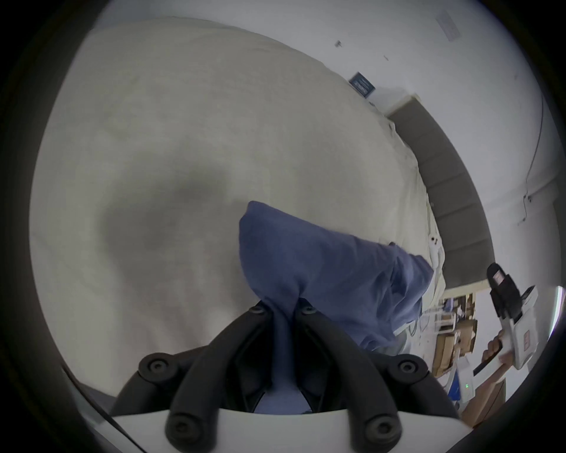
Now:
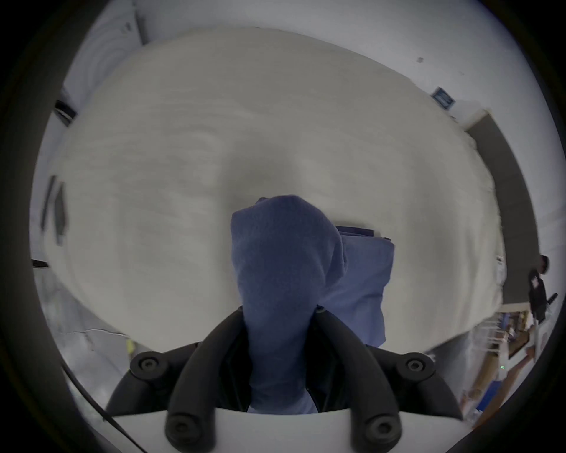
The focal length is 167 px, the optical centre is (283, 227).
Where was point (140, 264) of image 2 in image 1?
out of view
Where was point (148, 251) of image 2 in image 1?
out of view
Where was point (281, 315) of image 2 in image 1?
moved
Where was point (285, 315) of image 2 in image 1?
moved
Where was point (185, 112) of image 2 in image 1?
out of view
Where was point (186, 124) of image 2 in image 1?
out of view
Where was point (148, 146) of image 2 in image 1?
out of view
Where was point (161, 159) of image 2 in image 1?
out of view
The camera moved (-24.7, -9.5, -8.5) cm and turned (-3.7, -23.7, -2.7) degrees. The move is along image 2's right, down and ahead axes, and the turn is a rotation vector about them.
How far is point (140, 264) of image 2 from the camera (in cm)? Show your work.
Same point in image 1: out of view, so can't triangulate
Depth ≈ 16.1 cm
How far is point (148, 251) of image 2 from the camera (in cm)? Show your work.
Same point in image 1: out of view, so can't triangulate
Depth ≈ 16.7 cm
